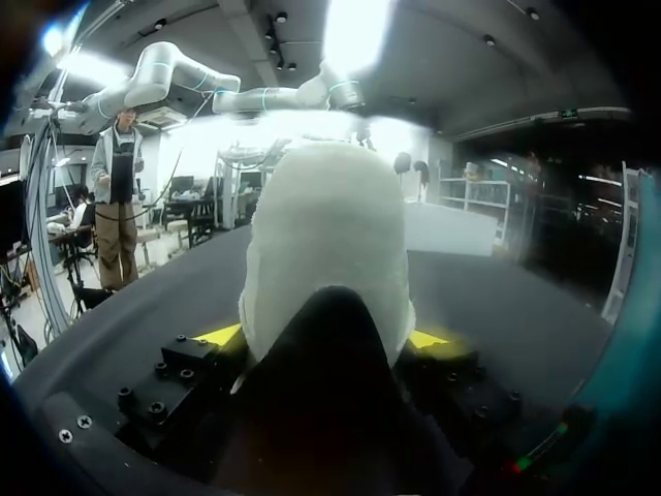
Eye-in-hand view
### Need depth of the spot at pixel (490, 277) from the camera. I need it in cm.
The camera is 28.8 centimeters from the spot at pixel (490, 277).

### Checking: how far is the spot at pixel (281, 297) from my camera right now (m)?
Estimated at 0.071 meters.

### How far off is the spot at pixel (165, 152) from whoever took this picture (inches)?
Roughly 154.8 inches.

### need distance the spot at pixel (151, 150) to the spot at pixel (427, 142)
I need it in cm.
Just about 669.0 centimeters.

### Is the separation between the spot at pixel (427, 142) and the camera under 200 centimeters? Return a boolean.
false

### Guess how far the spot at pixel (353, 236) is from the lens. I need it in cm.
The camera is 6.8 centimeters from the spot at pixel (353, 236).

